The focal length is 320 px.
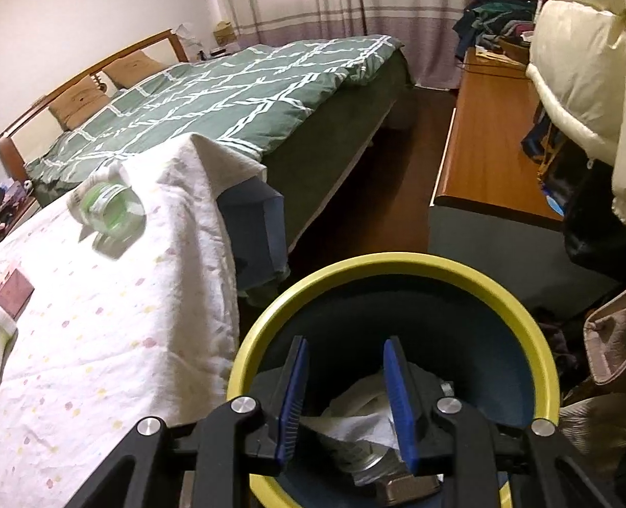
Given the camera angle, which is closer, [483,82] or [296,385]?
[296,385]

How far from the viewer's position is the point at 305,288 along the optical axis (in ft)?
0.855

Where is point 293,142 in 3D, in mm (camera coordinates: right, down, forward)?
(-62, -334, 901)

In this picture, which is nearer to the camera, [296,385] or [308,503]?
[296,385]

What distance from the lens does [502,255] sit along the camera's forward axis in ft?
1.674

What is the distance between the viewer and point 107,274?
0.829 feet

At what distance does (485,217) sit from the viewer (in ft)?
1.574

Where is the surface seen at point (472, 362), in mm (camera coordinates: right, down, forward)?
(153, 105, 263)

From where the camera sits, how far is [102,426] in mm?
150

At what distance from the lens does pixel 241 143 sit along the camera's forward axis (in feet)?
2.449

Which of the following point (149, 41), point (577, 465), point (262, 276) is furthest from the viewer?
point (149, 41)

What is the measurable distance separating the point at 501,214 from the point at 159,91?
2325mm

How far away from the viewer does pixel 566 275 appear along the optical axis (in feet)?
1.483

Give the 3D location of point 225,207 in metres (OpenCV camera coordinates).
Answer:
(-0.142, -0.075, 0.494)

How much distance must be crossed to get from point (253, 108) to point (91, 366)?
0.911 meters

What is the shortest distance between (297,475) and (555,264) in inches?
21.63

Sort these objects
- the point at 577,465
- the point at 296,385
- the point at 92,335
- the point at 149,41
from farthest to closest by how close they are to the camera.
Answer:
the point at 149,41 → the point at 92,335 → the point at 296,385 → the point at 577,465

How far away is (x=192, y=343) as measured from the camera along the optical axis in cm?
22.9

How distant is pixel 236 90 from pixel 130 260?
1.255 meters

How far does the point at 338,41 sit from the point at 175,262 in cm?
200.6

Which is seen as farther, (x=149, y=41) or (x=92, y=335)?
(x=149, y=41)

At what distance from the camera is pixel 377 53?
1402 mm

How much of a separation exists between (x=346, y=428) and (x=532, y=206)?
1.518 feet
